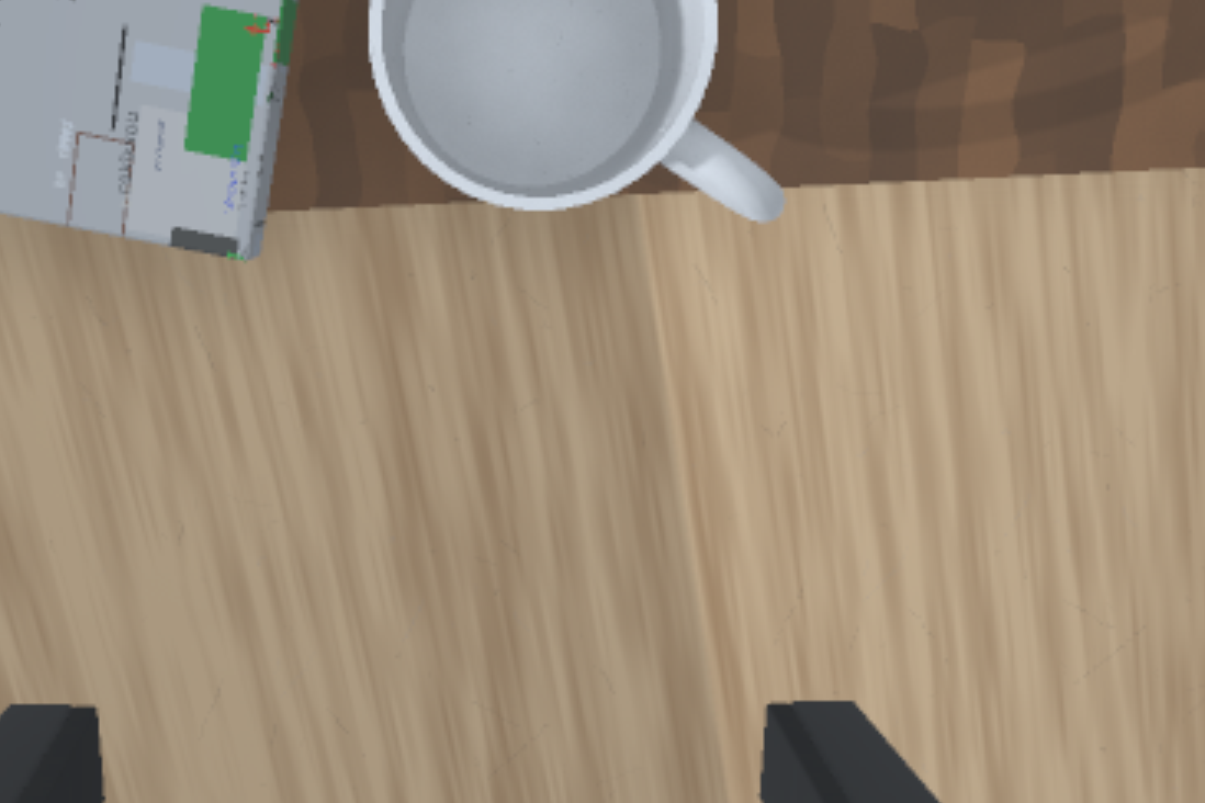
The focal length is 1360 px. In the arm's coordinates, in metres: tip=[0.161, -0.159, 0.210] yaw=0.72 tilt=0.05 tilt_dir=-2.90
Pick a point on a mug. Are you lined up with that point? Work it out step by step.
Mug: pixel (554, 64)
Going straight down, the gripper lands at: (472, 340)
Gap right in the picture ≈ 0.023 m
Gap up in the picture ≈ 0.081 m
Picture right, in the arm's axes = (cos(yaw), sin(yaw)) = (cos(0.72), sin(0.72)) = (0.752, 0.659)
Picture up, in the arm's axes = (-sin(yaw), cos(yaw)) = (-0.659, 0.752)
Move = gap right × picture right + gap up × picture up = 0.023 × (0.752, 0.659) + 0.081 × (-0.659, 0.752) = (-0.036, 0.076) m
Target = tip + move = (0.161, -0.159) + (-0.036, 0.076) = (0.125, -0.083) m
Length of the move = √((-0.036)² + 0.076²) = 0.084 m
Lined up (within 0.02 m)? 0.084 ≥ 0.02, so no
